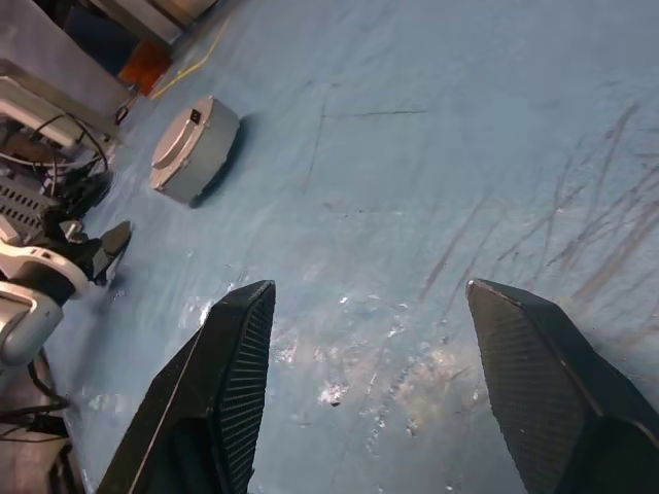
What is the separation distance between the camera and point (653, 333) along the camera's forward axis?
94 millimetres

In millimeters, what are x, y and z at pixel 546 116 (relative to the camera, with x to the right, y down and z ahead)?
(78, -46, 141)

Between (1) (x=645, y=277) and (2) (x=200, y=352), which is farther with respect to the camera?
(1) (x=645, y=277)

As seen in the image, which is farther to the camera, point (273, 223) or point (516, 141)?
point (273, 223)

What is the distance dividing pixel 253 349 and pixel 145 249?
0.35 m

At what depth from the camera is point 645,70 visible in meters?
0.12

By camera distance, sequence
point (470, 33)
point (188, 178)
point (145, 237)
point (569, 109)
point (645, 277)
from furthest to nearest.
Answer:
point (145, 237)
point (188, 178)
point (470, 33)
point (569, 109)
point (645, 277)

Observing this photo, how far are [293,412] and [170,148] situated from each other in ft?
0.76

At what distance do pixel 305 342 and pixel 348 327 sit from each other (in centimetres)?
2.5

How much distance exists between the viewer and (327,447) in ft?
0.47

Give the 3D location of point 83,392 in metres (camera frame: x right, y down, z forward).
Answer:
(-0.214, 0.127, 0.344)

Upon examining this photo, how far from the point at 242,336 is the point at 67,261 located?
359 mm

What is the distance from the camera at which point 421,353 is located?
5.29 inches

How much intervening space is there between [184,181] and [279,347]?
181mm

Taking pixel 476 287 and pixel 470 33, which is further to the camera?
pixel 470 33

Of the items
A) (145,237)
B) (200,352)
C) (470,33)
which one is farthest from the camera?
(145,237)

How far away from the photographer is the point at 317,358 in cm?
16.7

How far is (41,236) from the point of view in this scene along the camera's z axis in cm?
39.5

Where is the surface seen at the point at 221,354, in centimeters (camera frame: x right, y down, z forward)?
(-1.8, 1.9, 6.9)

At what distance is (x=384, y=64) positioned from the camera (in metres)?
0.24

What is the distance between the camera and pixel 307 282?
7.66 inches

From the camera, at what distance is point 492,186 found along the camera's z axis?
144mm

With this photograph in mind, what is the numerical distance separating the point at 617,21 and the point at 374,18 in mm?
173
